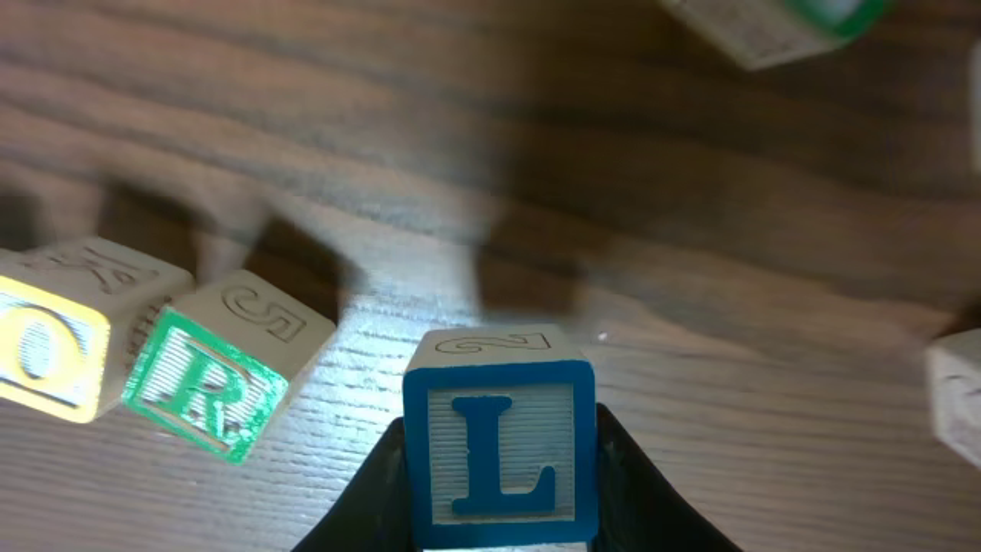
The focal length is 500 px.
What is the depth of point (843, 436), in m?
0.134
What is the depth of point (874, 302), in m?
0.123
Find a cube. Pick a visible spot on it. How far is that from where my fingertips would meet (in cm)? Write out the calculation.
Where the fingertips would meet: pixel (484, 456), depth ≈ 9.5 cm
Cube: pixel (498, 384), depth ≈ 8.1 cm
Forward = object depth − fingertip depth = 8.1 − 9.5 = -1.4 cm
Right of the fingertips ≈ 0.2 cm
Down from the fingertips ≈ -1.7 cm
Straight-line distance = √(forward² + right² + down²) = √((-1.4)² + 0.2² + (-1.7)²) = 2.2 cm
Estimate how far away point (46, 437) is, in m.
0.150
